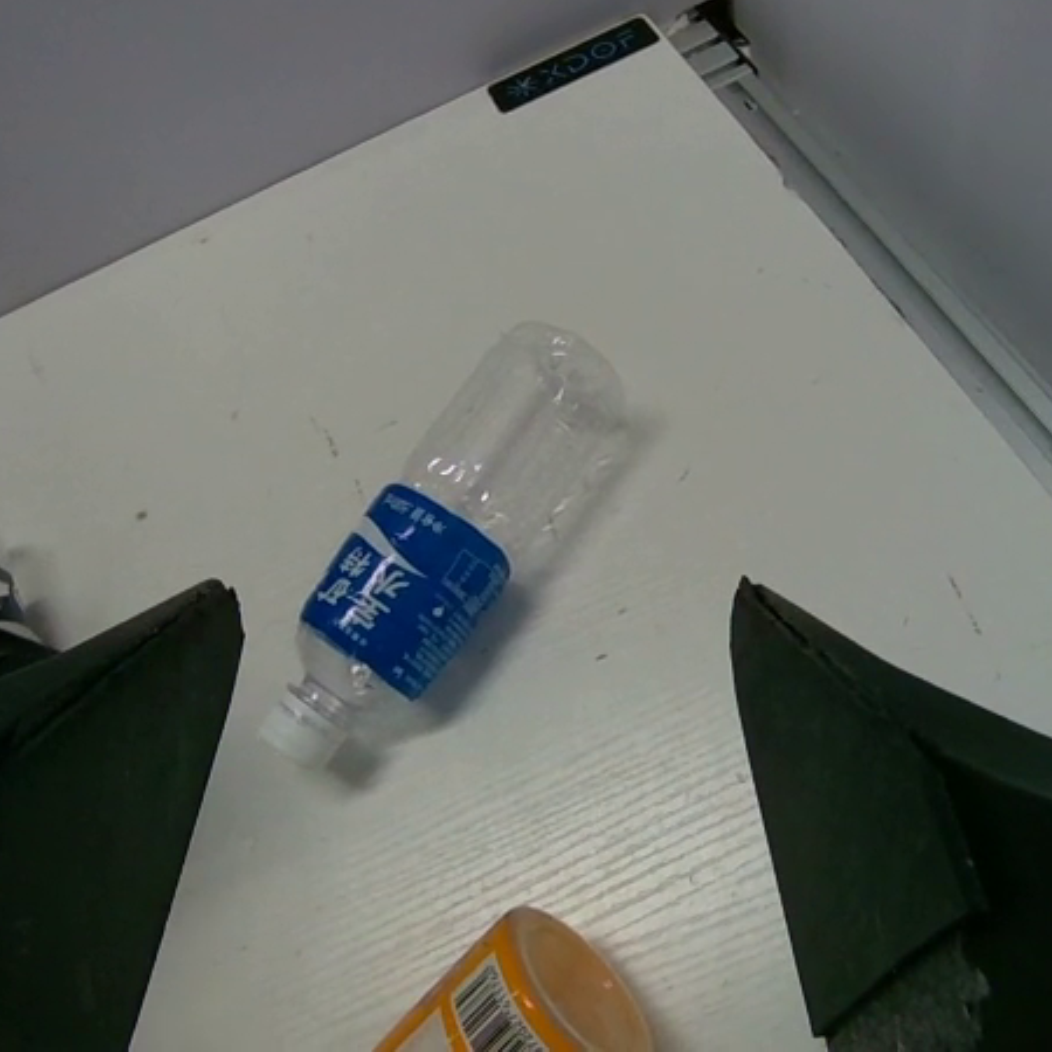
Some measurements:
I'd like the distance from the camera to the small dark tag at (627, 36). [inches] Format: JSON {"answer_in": 23}
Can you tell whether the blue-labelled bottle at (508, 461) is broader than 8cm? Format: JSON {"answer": false}
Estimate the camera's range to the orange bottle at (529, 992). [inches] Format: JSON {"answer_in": 10}
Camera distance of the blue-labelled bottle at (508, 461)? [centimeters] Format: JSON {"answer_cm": 40}
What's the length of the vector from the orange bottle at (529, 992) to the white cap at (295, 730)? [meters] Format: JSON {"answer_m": 0.14}
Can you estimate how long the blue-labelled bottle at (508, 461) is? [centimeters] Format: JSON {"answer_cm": 21}
